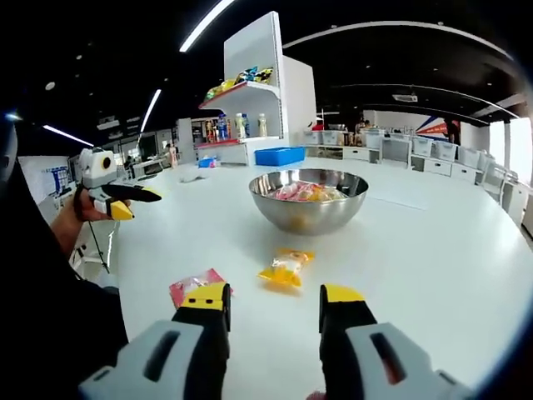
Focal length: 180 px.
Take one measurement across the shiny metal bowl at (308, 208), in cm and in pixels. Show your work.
Physical span ≈ 15.6 cm
Opposite edges: (254, 202), (362, 202)
Apparent span = 362 - 254 = 108 px
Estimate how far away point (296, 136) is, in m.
2.923
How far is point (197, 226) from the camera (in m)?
0.357
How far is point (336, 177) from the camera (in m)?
0.347
